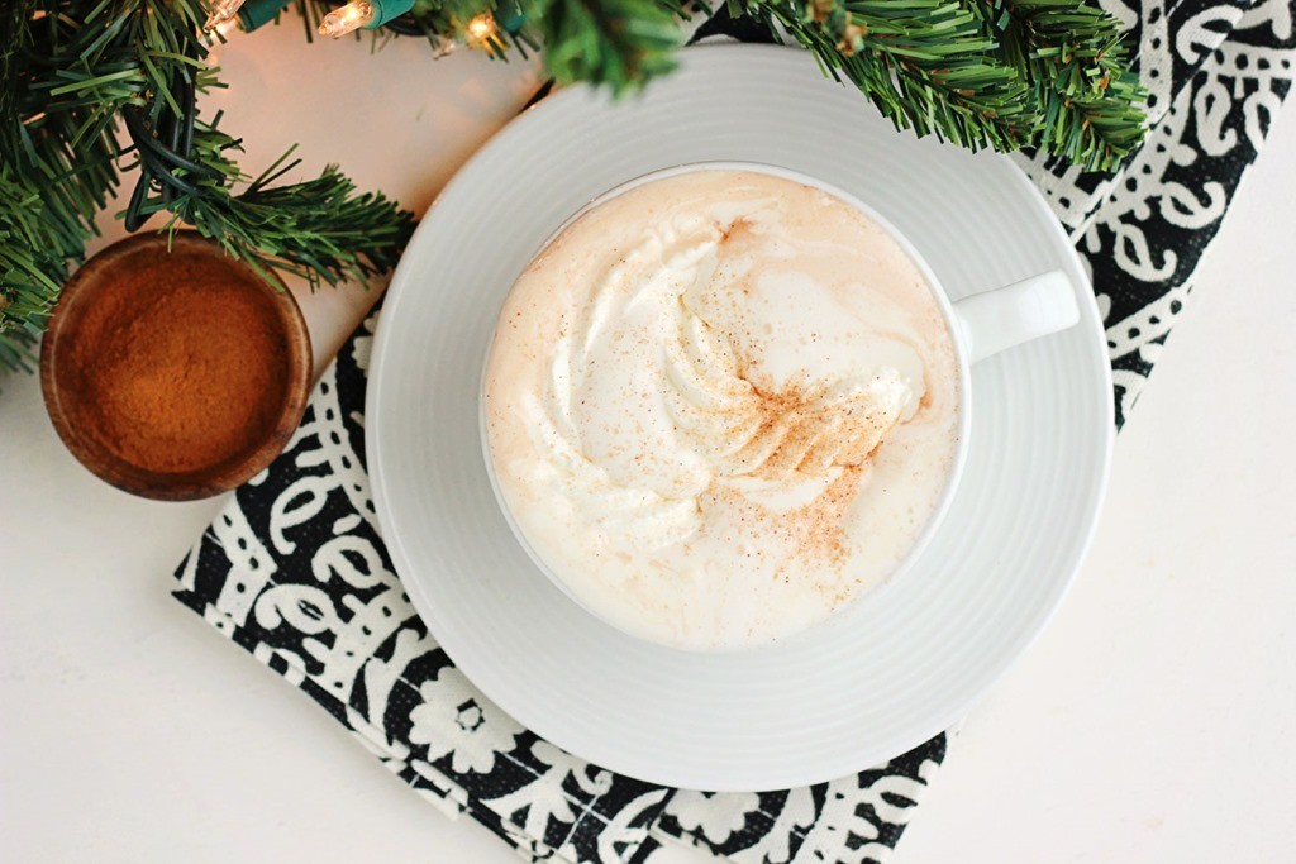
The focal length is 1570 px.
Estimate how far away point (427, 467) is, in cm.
35.6
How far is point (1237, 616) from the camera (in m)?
0.399
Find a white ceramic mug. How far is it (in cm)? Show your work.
Pixel: (961, 318)
Endpoints: (484, 380), (1075, 313)
Size in the image = √((1075 - 484)² + (380 - 313)²) = 595 px
True size ≈ 11.7 cm
Depth = focal length · true size / size in the image = 1570 · 11.7 / 595 = 30.9 cm
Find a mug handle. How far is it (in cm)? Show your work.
Pixel: (1016, 314)
Endpoints: (962, 333), (1075, 292)
Size in the image = √((1075 - 962)² + (333 - 292)²) = 120 px
True size ≈ 2.4 cm
Depth = focal length · true size / size in the image = 1570 · 2.4 / 120 = 31.4 cm
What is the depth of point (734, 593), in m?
0.307
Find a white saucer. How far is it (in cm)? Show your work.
Pixel: (863, 645)
Endpoints: (418, 230), (1029, 640)
Size in the image = √((1029 - 418)² + (640 - 230)²) = 736 px
True size ≈ 16.5 cm
Depth = focal length · true size / size in the image = 1570 · 16.5 / 736 = 35.2 cm
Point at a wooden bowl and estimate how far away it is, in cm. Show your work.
Pixel: (194, 390)
Endpoints: (58, 302), (289, 437)
Size in the image = √((289 - 58)² + (437 - 302)²) = 268 px
True size ≈ 6.1 cm
Depth = focal length · true size / size in the image = 1570 · 6.1 / 268 = 35.7 cm
